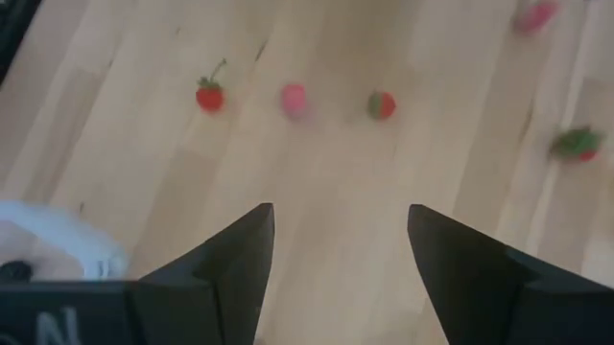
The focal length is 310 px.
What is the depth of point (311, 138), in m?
0.310
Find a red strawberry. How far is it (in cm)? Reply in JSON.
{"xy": [382, 104], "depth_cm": 31.5}
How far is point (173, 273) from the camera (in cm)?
6.1
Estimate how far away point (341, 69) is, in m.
0.318
